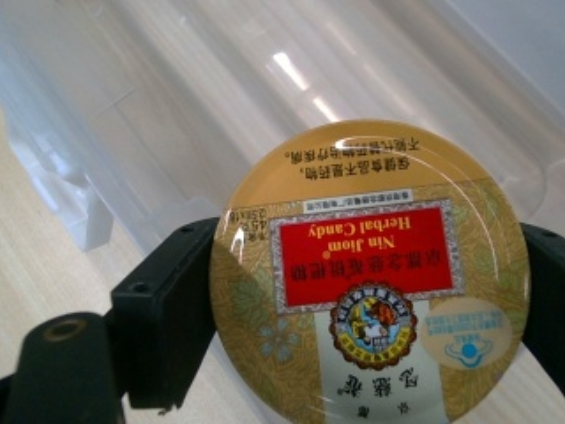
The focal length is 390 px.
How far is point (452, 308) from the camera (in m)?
0.076
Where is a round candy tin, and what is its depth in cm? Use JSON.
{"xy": [371, 260], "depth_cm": 7.7}
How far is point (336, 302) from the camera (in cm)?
7.7
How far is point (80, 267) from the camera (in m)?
0.215
